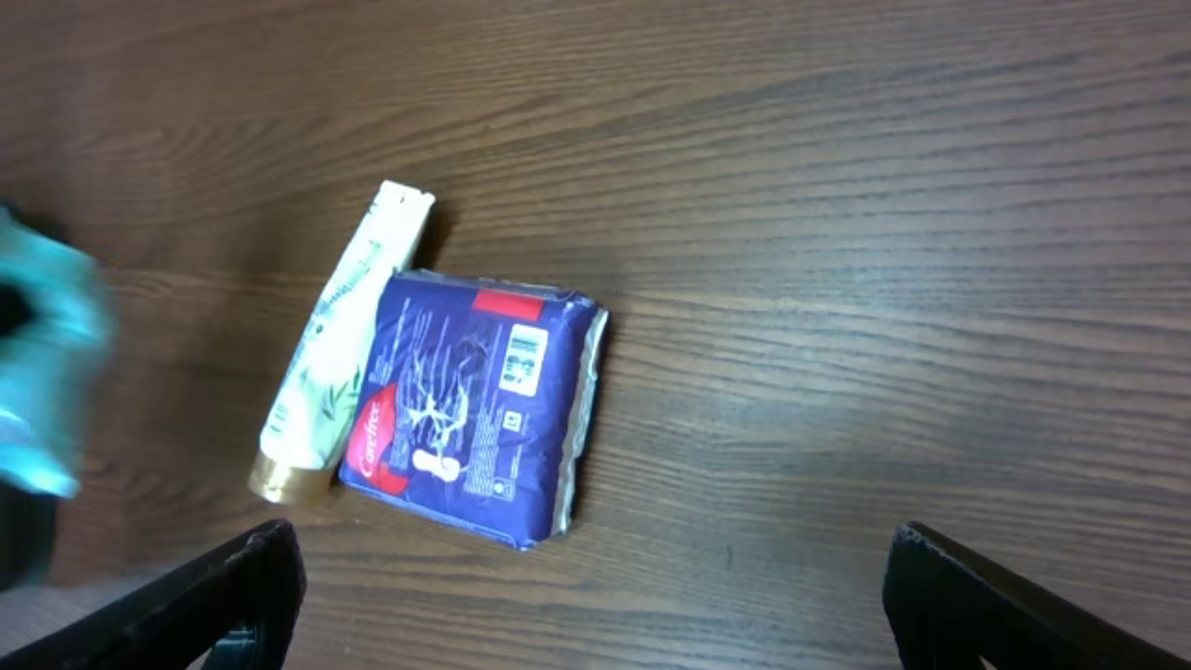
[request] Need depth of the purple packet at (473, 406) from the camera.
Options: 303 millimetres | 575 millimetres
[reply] 303 millimetres
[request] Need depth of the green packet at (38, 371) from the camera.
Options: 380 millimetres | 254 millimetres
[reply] 254 millimetres
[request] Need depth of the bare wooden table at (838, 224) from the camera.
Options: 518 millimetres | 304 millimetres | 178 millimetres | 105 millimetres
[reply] 304 millimetres
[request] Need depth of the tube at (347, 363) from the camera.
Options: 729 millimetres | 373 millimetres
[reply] 373 millimetres
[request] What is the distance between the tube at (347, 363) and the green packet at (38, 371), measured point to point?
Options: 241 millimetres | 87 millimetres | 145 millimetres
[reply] 145 millimetres
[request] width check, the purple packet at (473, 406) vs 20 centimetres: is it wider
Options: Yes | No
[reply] No
